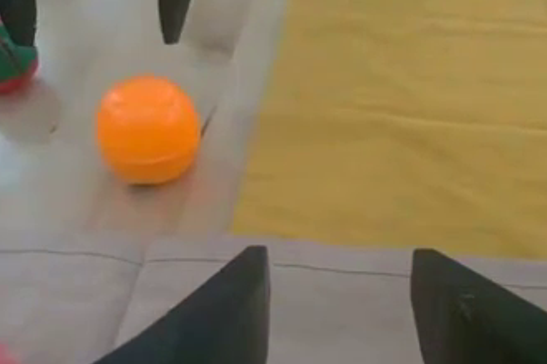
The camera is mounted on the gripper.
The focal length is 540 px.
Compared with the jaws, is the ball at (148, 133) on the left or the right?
Left
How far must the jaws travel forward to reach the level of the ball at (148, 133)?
Approx. 0.157 m
